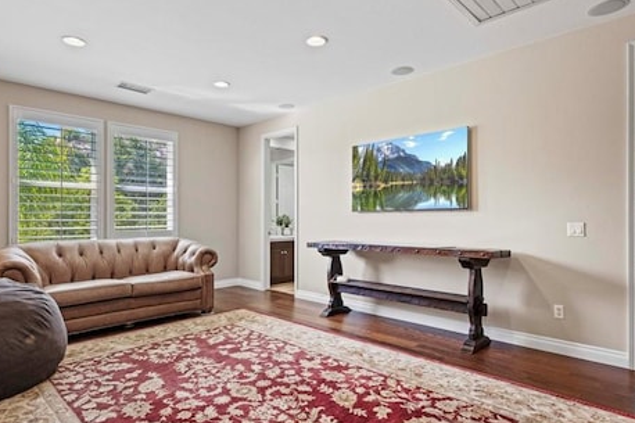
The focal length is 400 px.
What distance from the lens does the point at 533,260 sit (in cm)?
344

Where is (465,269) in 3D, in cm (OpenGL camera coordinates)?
(142, -57, -384)

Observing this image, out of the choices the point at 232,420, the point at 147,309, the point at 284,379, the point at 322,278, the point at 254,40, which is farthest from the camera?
the point at 322,278

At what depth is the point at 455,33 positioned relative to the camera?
10.8 ft

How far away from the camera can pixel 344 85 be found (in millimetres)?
4555

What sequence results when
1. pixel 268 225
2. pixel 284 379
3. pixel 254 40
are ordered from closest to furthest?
pixel 284 379, pixel 254 40, pixel 268 225

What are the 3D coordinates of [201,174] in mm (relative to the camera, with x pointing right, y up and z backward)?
(-1798, 574, -6139)

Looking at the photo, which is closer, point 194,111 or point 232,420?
point 232,420

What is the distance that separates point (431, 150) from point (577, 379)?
91.7 inches

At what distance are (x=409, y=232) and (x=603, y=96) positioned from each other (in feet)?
6.67

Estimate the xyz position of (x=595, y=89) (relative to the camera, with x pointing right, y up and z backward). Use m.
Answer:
(2.16, 0.94, -3.15)

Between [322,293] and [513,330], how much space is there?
2347 mm

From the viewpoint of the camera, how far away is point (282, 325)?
397 centimetres

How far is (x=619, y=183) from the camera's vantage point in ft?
9.88

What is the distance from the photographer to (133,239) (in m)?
4.98

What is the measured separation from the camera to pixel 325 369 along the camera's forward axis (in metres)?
2.80

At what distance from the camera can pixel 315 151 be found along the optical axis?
5324 mm

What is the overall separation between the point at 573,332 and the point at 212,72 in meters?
4.08

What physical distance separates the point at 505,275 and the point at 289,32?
2810 millimetres

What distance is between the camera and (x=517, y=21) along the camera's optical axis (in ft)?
10.1

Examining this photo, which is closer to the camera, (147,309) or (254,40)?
(254,40)

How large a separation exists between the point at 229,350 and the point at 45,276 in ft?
7.23
